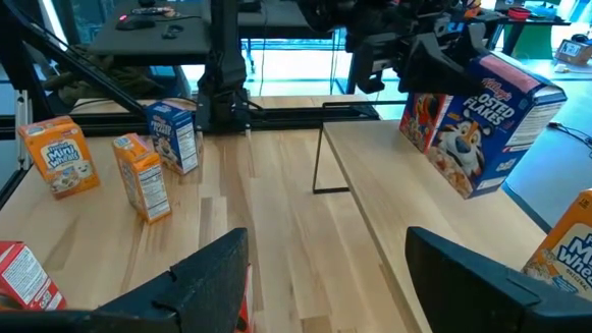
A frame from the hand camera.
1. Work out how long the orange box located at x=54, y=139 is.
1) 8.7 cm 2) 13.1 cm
2) 13.1 cm
